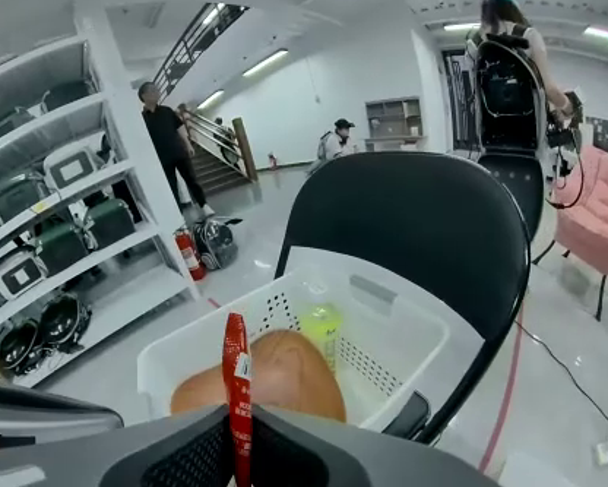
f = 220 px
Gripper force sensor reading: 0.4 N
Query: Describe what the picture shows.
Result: A gripper's view of a bright indoor room shows a white basket on a black chair, with shelves on the left and several people in the background.
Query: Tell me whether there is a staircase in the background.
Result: Yes, there is a staircase in the background.
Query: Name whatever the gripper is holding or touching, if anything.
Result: a slim red packet
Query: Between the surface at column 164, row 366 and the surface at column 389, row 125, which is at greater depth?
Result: The surface at column 389, row 125.
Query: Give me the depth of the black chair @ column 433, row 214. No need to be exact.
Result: 12 inches.
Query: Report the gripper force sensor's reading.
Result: The gripper force sensor reads 0.4 N.
